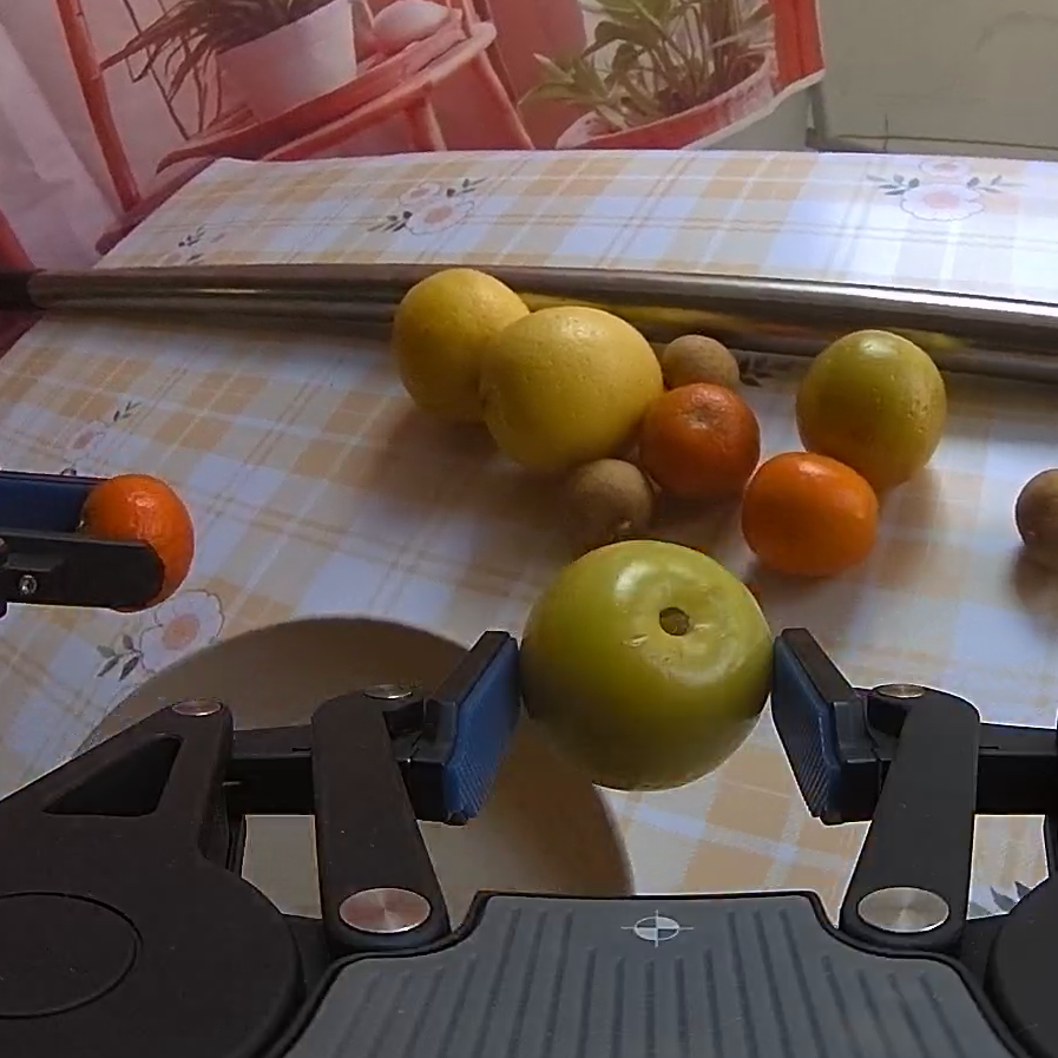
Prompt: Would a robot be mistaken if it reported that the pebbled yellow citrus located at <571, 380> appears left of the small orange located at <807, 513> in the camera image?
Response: no

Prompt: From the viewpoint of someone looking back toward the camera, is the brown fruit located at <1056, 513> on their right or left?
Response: left

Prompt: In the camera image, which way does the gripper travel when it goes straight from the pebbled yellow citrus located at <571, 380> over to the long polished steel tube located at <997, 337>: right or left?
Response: right

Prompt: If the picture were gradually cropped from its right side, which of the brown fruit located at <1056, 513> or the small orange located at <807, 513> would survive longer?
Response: the small orange

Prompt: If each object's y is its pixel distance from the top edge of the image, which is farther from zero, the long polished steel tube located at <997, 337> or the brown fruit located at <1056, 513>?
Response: the brown fruit

